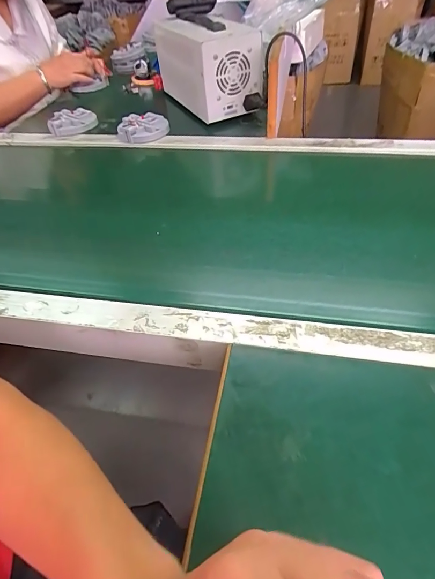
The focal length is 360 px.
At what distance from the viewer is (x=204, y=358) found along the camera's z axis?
39.9cm

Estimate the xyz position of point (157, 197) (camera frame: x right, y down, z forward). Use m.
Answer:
(-0.146, -0.226, 0.887)

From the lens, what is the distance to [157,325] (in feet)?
1.299

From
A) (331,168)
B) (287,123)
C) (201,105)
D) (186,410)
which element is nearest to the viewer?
(331,168)

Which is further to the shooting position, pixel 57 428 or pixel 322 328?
pixel 322 328

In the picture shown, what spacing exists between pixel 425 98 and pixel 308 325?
4.912ft

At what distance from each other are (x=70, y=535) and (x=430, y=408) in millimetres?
281

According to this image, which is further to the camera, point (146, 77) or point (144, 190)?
point (146, 77)

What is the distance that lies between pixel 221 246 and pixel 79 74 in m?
0.613

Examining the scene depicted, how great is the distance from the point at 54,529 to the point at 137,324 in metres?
0.205

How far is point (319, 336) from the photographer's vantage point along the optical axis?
0.372 meters

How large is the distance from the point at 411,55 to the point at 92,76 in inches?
51.46

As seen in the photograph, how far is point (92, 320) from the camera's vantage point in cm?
40.8

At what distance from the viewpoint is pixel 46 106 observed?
3.405ft

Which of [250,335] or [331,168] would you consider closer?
[250,335]

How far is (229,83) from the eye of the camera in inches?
28.24

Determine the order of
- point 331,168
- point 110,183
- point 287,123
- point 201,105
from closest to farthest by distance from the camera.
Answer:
1. point 331,168
2. point 110,183
3. point 201,105
4. point 287,123

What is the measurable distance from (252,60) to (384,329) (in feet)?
1.980

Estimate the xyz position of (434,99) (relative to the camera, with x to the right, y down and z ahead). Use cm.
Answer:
(85.8, -75.3, 141.6)

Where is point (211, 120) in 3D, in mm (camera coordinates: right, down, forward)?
(-13, -347, 741)

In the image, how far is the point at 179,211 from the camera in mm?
917

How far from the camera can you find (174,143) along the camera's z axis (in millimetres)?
718

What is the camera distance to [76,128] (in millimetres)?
782
